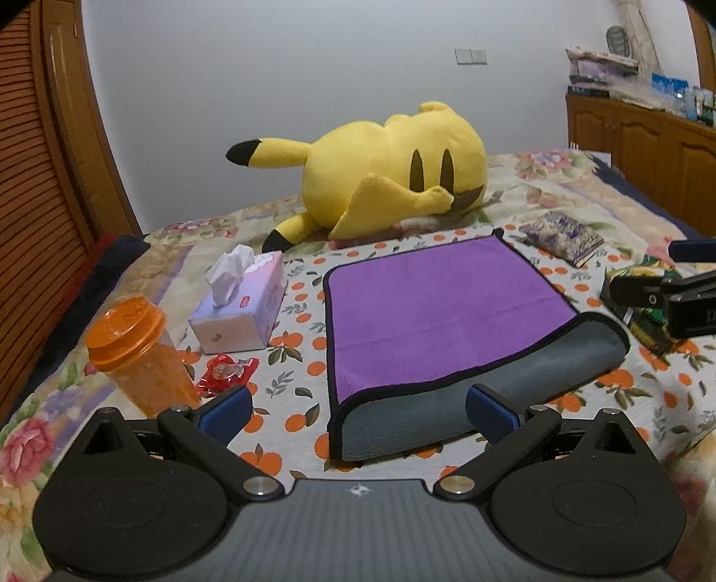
### is the purple towel at (439, 309) nearer to camera compared to the yellow plush toy at (385, 179)
(yes/no)
yes

### From the camera's point of view, is the red wrapper at (226, 374) or pixel (365, 192) farther away?
pixel (365, 192)

### what depth is the tissue box at (242, 309) at
(Unit: centimeters) Round it.
36 cm

### The grey underside at (440, 407) — depth, in centimeters? Round it.
25 cm

